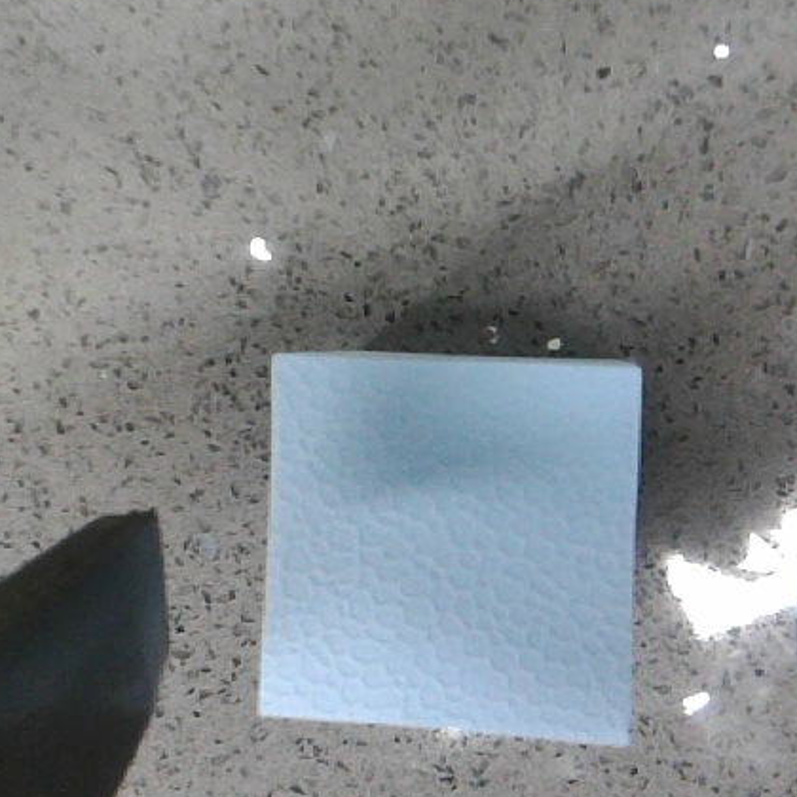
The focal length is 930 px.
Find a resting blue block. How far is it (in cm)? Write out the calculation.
Position in the image: (454, 496)
Edge pixels: (444, 726), (459, 358)
Size in the image = sqrt((459 - 444)^2 + (726 - 358)^2) = 368 px
Physical size ≈ 5.8 cm
Depth = focal length * physical size / size in the image = 930 * 5.8 / 368 = 14.7 cm
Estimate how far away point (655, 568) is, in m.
0.205
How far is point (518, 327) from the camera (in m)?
0.209
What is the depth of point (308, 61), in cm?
21.5
